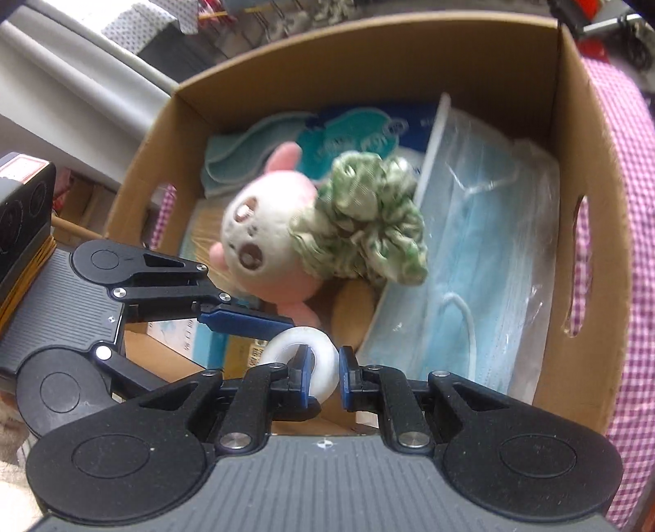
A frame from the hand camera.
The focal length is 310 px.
The surface at [143, 404] lies at a distance from the surface at [375, 103] of about 260 mm.
The surface at [275, 44] lies at a distance from the surface at [215, 127] of about 145 mm.
The surface at [304, 94] lies at a distance from the surface at [85, 311] of about 242 mm.
